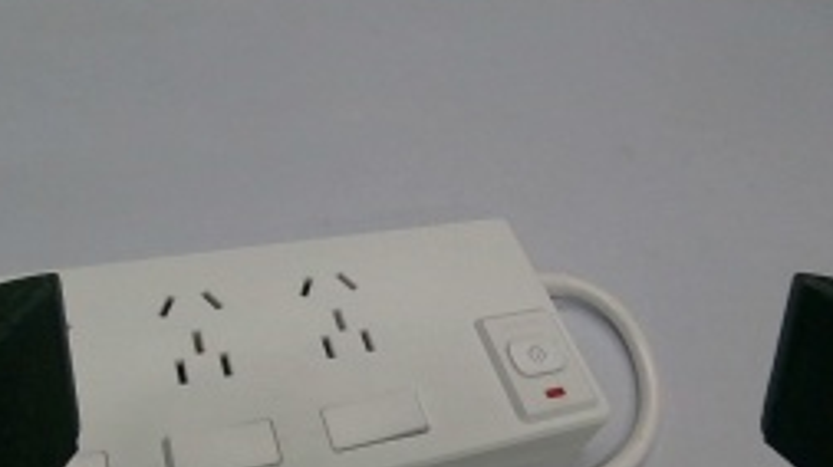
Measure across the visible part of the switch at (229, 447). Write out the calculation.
Actual span ≈ 2.8 cm
Endpoints: (170, 460), (273, 439)
Apparent span = √((273 - 170)² + (460 - 439)²) = 105 px
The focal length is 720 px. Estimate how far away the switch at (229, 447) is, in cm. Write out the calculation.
Distance from the camera = focal length × actual span / apparent span = 720 × 2.8 / 105 = 19.2 cm
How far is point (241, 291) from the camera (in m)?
0.226
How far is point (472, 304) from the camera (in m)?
0.240
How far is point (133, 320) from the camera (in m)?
0.212
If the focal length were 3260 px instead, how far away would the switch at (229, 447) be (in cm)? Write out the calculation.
Distance from the camera = focal length × actual span / apparent span = 3260 × 2.8 / 105 = 86.9 cm
